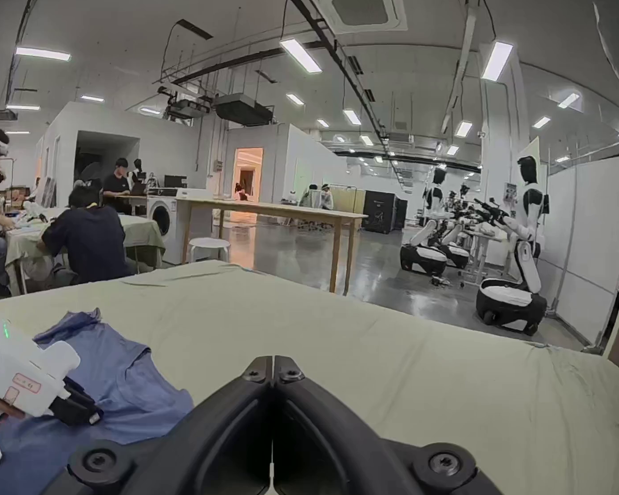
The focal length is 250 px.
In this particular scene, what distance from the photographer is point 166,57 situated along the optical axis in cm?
535.5

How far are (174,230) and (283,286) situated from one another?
1948 mm

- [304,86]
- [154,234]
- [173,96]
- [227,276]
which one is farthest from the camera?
[304,86]

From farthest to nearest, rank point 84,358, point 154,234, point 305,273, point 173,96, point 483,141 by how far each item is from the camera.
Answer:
1. point 173,96
2. point 483,141
3. point 305,273
4. point 154,234
5. point 84,358

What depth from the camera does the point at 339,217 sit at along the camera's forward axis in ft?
5.757

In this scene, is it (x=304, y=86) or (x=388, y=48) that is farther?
(x=304, y=86)

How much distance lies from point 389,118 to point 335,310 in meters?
9.336

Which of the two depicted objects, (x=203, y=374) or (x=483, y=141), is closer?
(x=203, y=374)

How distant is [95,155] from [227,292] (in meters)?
8.095

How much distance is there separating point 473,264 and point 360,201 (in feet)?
15.033

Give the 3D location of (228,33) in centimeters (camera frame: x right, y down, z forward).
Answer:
(-185.8, -558.7, 472.6)

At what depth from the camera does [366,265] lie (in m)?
3.808

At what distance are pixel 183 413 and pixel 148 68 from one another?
9276mm

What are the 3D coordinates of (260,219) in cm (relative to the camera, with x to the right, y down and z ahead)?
(-151.6, -89.9, 777.3)

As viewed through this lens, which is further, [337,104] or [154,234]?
[337,104]

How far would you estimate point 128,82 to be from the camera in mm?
5400

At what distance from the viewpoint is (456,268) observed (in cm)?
415.1

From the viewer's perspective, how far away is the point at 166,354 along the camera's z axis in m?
0.450

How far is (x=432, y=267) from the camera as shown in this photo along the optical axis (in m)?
3.309

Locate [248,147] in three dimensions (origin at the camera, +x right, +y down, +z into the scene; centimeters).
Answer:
(-185.1, -319.8, 741.6)

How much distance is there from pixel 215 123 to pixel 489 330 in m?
8.388

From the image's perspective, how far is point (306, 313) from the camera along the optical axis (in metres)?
0.794

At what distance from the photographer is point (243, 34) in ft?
15.819
